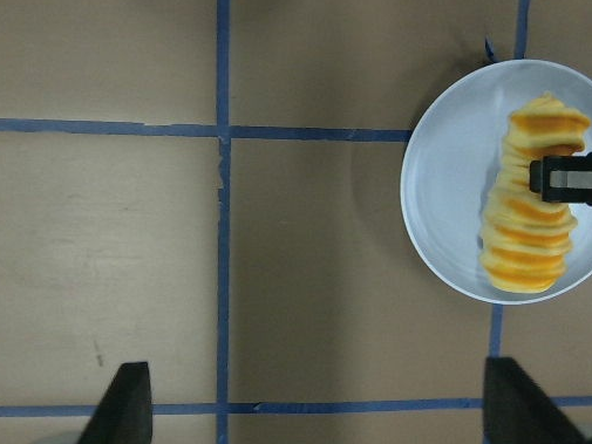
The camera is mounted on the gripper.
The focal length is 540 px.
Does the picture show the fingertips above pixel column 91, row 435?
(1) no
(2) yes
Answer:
2
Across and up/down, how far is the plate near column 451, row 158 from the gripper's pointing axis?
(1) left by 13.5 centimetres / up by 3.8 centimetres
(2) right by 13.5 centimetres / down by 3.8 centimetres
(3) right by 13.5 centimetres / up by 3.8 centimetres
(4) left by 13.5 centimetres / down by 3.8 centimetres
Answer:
3
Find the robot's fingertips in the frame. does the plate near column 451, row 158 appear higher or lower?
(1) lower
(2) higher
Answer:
2
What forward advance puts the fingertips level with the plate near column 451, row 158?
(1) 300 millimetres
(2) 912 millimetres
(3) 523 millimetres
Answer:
1
